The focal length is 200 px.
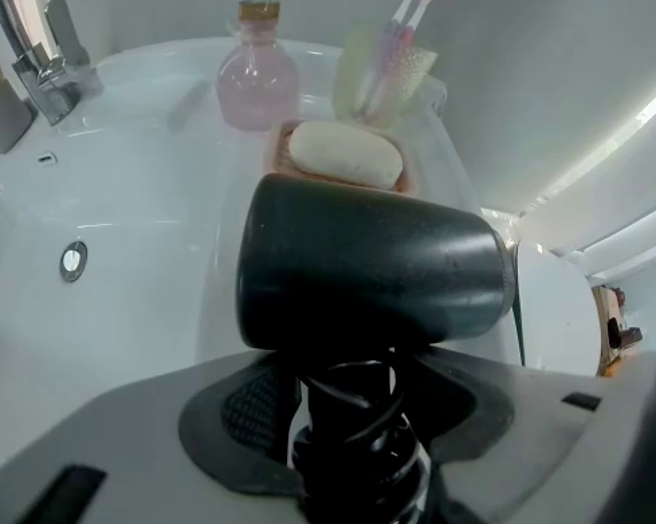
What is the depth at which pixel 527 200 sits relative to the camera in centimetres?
57.0

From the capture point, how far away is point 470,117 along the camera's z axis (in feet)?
1.094

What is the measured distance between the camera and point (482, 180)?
0.513m

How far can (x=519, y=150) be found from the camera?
37.4cm

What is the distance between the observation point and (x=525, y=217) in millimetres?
683

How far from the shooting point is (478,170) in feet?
1.584
